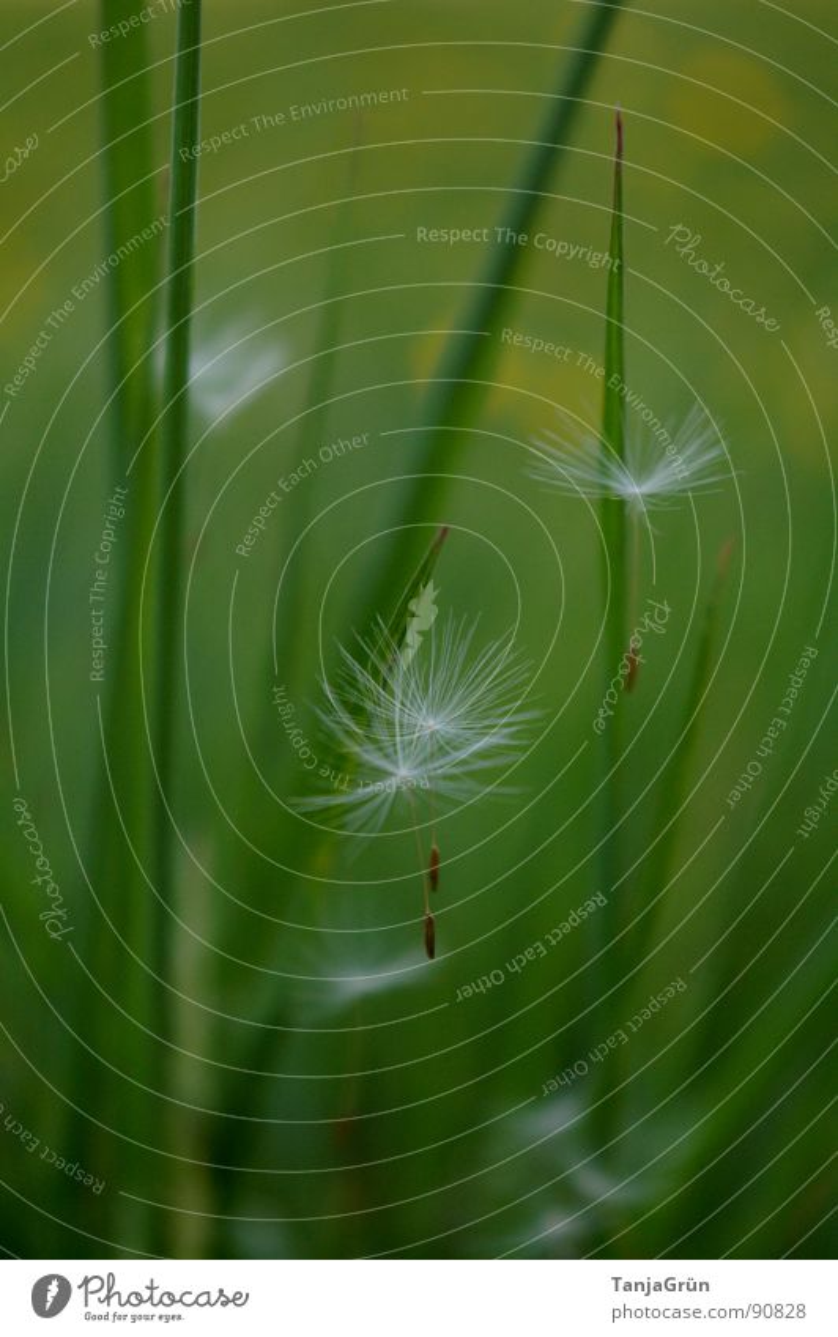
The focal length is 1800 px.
The overall length of the white dandelion seed parachute seen at 638,465 works out to 0.01m.
Looking through the camera, the white dandelion seed parachute seen at 638,465 is about 0.11m away.
